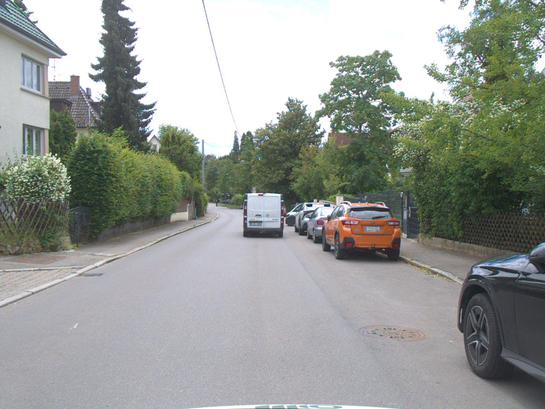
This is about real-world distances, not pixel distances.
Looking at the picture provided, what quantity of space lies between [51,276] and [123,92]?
23.4 metres

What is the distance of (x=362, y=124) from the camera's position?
3933 centimetres

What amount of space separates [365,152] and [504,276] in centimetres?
3551

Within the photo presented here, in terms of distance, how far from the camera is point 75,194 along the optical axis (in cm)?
1924

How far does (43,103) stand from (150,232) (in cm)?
731

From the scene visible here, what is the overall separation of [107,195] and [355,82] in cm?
2522

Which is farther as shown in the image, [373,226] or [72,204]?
[72,204]

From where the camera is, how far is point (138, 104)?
114 feet

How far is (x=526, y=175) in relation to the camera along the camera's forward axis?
12.5 metres

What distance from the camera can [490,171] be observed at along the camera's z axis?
1306 cm

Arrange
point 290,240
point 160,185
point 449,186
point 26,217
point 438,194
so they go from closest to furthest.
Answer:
point 26,217 < point 449,186 < point 438,194 < point 290,240 < point 160,185

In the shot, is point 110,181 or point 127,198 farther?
point 127,198

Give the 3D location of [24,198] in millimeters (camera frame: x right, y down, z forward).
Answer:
(-6849, -161, 15171)

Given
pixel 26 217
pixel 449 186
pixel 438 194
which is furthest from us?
pixel 438 194

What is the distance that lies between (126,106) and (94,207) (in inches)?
567

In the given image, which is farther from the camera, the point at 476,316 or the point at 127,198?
the point at 127,198

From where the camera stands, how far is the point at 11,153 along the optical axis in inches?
839

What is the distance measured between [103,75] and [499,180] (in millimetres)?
26240

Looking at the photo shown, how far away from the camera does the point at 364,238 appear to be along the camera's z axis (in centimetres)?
1513

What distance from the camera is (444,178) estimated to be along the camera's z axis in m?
16.7

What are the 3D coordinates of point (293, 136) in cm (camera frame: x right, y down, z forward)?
(283, -849, 7237)

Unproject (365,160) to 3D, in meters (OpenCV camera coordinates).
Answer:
(7.00, -3.18, 41.32)

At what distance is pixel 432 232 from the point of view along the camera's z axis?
19165mm
